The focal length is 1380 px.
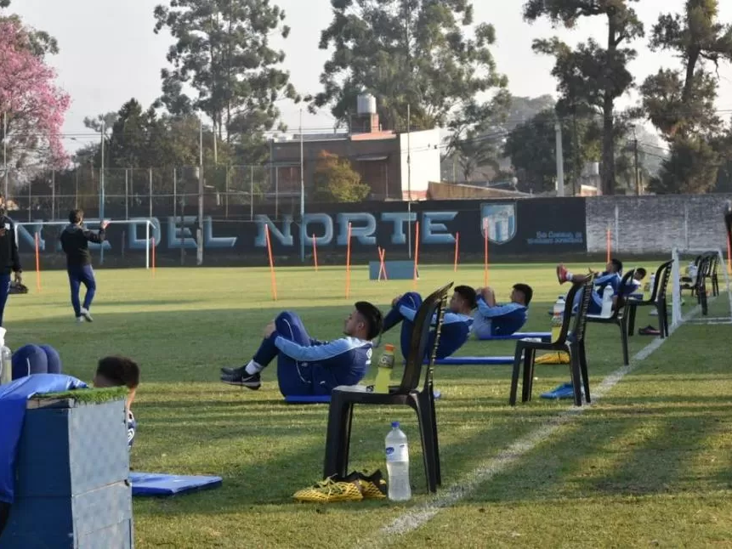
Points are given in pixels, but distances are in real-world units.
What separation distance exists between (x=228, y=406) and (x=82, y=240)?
11998mm

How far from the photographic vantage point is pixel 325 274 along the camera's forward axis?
46268mm

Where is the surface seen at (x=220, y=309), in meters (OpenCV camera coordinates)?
(-2.68, 0.65, 25.42)

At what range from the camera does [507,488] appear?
24.1 ft

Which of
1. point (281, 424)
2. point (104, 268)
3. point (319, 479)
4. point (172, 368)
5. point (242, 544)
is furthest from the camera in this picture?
point (104, 268)

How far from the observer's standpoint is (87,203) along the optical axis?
67.7 meters

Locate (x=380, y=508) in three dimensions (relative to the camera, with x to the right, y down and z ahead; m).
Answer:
(0.07, 1.16, 6.83)

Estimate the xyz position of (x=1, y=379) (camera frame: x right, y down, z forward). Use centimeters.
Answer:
(-180, 52, 679)

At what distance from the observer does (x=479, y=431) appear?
9.51 metres

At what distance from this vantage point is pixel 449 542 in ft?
19.8

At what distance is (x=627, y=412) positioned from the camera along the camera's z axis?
10.4 metres

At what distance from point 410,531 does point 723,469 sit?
94.0 inches

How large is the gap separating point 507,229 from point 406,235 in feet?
16.1

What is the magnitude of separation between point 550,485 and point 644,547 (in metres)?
1.51

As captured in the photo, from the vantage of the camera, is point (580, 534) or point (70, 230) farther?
point (70, 230)

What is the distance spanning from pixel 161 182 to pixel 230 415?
192ft

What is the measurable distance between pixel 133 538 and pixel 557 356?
31.5 feet

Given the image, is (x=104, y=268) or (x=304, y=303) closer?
(x=304, y=303)

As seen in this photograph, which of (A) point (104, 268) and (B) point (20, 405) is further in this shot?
(A) point (104, 268)

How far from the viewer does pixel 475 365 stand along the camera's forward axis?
14.4 m

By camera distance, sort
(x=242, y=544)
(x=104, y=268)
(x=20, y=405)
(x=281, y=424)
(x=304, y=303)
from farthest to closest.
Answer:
1. (x=104, y=268)
2. (x=304, y=303)
3. (x=281, y=424)
4. (x=242, y=544)
5. (x=20, y=405)

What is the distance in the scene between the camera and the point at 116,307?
1061 inches

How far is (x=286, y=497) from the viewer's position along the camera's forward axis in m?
7.15
